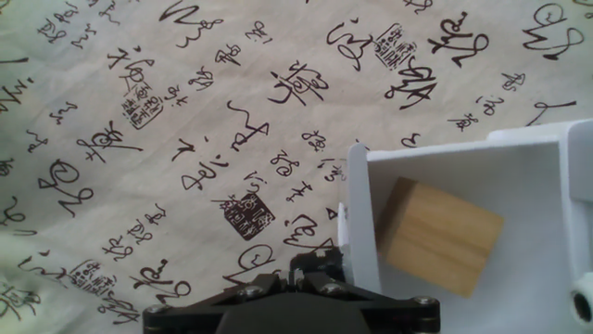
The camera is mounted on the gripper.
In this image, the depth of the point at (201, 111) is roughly 32.9 cm.
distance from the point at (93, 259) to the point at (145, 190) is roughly 6.3 cm
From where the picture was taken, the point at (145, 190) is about 32.8 cm away.
